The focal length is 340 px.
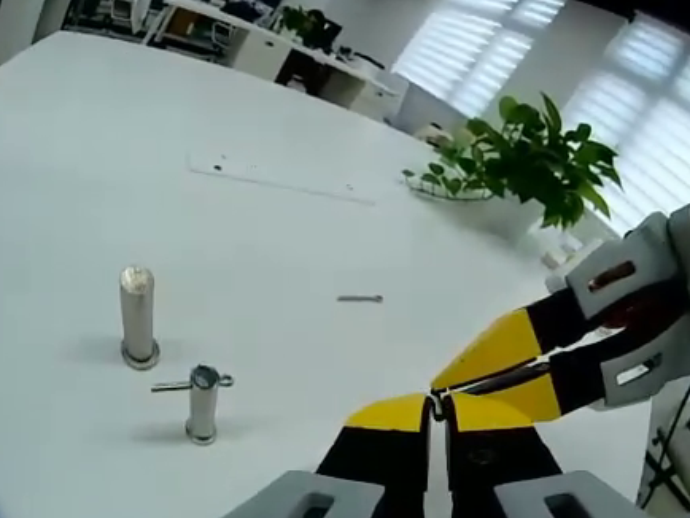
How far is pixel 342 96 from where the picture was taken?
316.2 centimetres

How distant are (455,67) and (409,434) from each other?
156.62 inches

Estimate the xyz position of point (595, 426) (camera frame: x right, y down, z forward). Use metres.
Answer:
(0.305, 0.228, 0.306)

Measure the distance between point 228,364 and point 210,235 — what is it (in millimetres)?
133

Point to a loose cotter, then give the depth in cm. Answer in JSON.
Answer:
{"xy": [360, 297], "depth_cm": 33.4}

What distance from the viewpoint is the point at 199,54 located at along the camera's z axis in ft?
11.260

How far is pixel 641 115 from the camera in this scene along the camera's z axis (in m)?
1.598

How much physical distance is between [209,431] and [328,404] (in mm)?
91

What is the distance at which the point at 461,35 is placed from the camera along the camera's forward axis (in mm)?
3163

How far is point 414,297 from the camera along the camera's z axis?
375 mm

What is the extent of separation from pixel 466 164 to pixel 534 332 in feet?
2.218

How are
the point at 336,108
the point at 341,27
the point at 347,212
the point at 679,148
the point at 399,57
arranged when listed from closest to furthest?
1. the point at 347,212
2. the point at 336,108
3. the point at 679,148
4. the point at 341,27
5. the point at 399,57

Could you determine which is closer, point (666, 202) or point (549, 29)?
point (666, 202)

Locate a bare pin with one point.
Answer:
(137, 315)

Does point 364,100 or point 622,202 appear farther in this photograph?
point 364,100

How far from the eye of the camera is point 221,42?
337.2cm

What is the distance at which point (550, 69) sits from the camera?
2209mm

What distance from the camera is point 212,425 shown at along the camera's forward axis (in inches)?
6.14

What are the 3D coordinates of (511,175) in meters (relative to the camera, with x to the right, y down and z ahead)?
(0.366, -0.190, 0.672)
